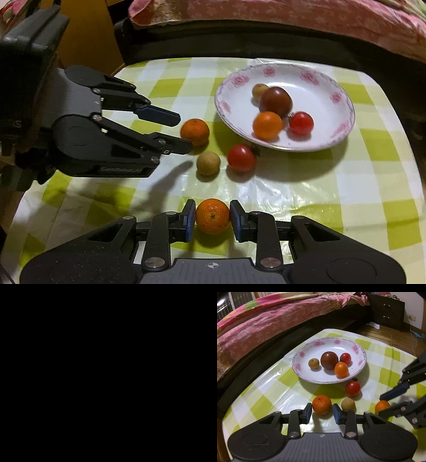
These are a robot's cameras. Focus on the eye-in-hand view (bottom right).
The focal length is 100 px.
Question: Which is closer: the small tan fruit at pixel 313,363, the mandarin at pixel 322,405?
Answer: the mandarin

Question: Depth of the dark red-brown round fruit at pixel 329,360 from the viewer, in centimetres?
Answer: around 20.4 centimetres

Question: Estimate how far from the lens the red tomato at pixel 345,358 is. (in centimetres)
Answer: around 21.5 centimetres

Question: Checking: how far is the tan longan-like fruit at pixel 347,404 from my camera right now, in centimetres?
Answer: around 15.4 centimetres

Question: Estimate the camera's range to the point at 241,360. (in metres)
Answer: around 0.211 metres

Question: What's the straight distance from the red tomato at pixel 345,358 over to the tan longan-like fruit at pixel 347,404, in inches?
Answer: around 4.4 inches

